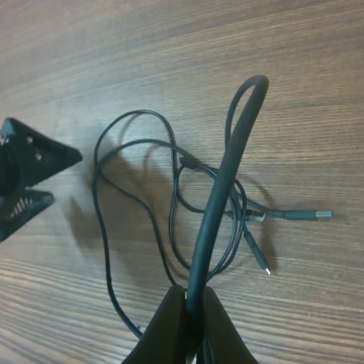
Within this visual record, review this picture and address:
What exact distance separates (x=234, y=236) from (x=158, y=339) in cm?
25.0

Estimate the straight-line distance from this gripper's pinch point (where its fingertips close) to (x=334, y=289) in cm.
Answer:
21.1

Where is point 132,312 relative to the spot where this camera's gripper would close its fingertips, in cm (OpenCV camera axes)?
(-5.6, 10.4, 25.4)

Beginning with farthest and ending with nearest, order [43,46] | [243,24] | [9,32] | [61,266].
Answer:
[9,32], [43,46], [61,266], [243,24]

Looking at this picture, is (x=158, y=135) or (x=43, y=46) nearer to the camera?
(x=158, y=135)

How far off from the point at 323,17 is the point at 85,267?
362mm

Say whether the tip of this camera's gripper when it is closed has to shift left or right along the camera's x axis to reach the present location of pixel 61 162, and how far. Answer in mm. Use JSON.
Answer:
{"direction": "left", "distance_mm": 121}

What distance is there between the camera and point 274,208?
11.50 inches

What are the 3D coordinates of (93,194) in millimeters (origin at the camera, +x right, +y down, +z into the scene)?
(-105, 15, 396)

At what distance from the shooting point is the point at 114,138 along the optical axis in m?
0.394

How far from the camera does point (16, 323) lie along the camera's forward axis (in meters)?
0.431

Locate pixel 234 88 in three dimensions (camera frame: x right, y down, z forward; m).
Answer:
(0.054, -0.094, 0.328)

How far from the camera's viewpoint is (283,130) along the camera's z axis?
298 mm

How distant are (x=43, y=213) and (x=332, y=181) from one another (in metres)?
0.350

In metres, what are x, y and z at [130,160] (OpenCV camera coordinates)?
(-0.058, -0.025, 0.378)

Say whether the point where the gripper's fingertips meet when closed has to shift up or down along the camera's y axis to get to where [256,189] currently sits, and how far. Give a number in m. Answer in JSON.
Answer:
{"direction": "up", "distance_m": 0.028}

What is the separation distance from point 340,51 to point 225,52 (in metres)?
0.112

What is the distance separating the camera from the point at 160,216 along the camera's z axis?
0.349m

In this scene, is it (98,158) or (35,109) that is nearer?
(98,158)

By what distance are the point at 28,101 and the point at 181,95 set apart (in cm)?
25.8

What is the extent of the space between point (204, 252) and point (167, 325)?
0.030m

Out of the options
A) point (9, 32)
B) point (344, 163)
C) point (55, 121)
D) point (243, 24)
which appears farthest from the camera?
point (9, 32)

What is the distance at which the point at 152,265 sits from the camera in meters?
0.345

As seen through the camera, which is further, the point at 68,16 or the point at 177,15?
the point at 68,16

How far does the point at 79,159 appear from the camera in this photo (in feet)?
1.152

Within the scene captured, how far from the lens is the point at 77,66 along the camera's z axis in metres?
0.445

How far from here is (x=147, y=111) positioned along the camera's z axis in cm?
37.5
